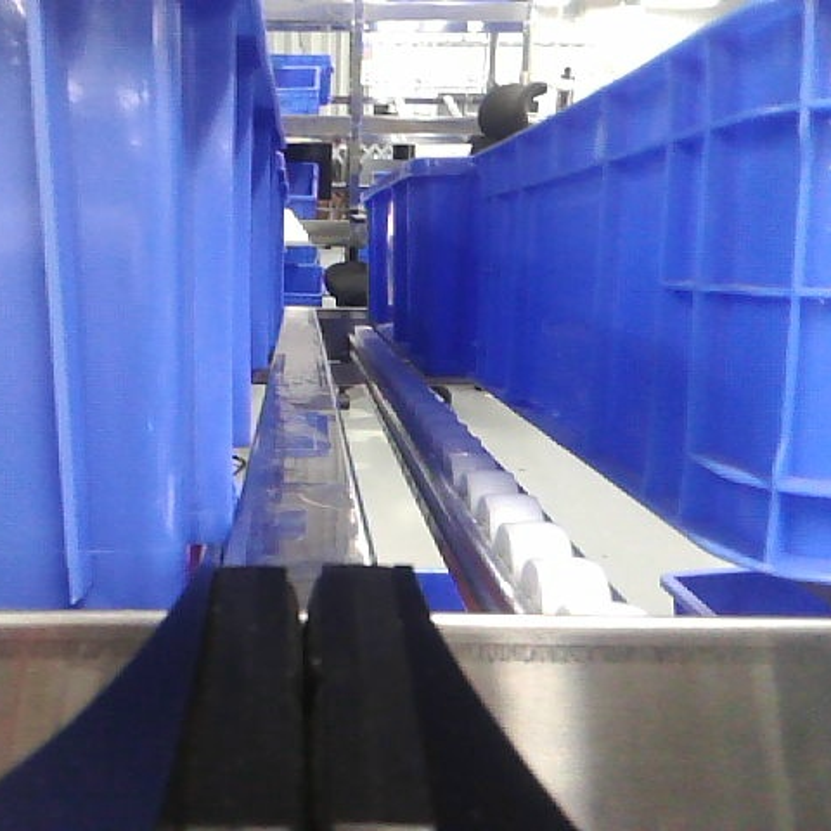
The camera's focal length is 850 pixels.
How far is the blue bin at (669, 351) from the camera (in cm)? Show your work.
True size ≈ 16.2 cm
Edges: (669, 52), (669, 518)
Size in pixels = 518 - 52 = 466 px
Distance from the camera = focal length · true size / size in pixels = 850 · 16.2 / 466 = 29.5 cm
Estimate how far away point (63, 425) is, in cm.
20.7
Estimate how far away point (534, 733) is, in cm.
19.3
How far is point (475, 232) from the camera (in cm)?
62.2
